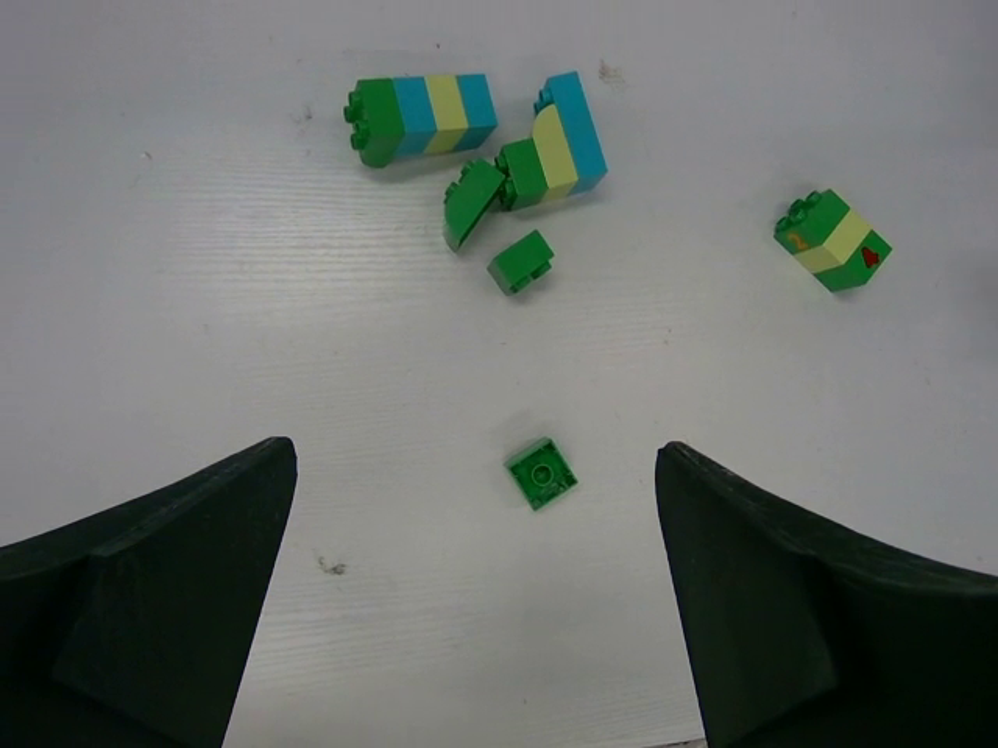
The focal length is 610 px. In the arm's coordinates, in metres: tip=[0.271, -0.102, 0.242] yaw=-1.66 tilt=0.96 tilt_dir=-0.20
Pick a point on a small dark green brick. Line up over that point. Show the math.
Small dark green brick: at (538, 468)
Going straight down, the gripper lands at: (424, 434)
Error right in the picture ≈ 0.069 m
Error up in the picture ≈ -0.020 m
Picture right, in the arm's axes = (cos(yaw), sin(yaw)) = (cos(-1.66), sin(-1.66)) = (-0.089, -0.996)
Picture up, in the arm's axes = (-sin(yaw), cos(yaw)) = (0.996, -0.089)
Move = error right · picture right + error up · picture up = 0.069 · (-0.089, -0.996) + (-0.020) · (0.996, -0.089) = (-0.026, -0.067) m
New position = tip + move = (0.271, -0.102) + (-0.026, -0.067) = (0.245, -0.169) m
Length of the move = √((-0.026)² + (-0.067)²) = 0.072 m
Lined up already (within 0.02 m)? 0.072 ≥ 0.02, so no
